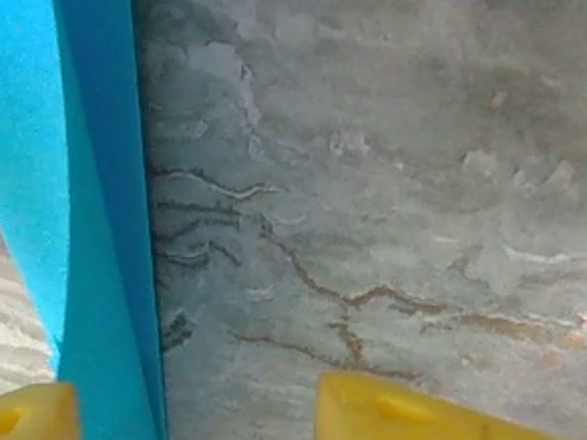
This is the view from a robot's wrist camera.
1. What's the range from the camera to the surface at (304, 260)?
around 15.3 centimetres
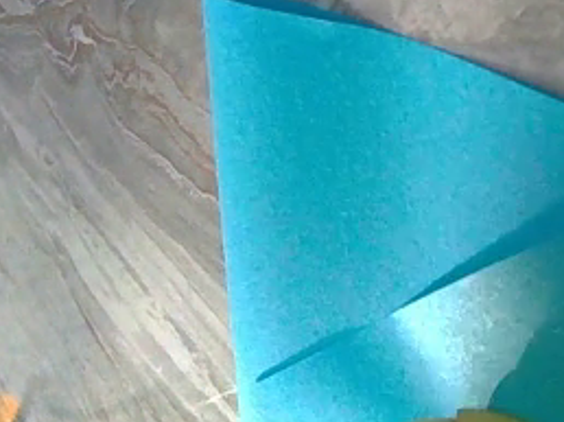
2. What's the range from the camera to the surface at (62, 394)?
around 28.7 centimetres
